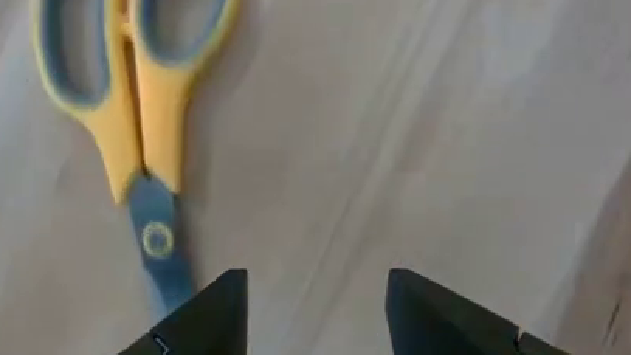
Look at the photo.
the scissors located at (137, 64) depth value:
7.2 in
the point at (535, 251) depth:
7.3 in
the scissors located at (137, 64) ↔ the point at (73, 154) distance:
1.7 in
